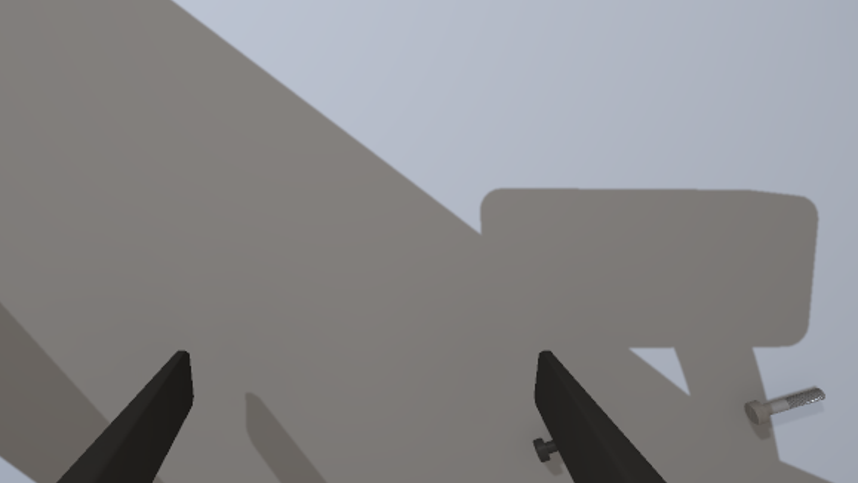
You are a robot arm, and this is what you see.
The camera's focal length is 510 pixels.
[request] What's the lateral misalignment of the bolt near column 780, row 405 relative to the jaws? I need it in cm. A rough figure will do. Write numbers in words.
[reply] Right by eleven centimetres.
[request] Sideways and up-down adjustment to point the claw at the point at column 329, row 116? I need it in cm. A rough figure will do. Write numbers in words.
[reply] Left by one centimetre and up by six centimetres.
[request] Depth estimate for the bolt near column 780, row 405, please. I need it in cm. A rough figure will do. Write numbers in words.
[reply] Thirteen centimetres.
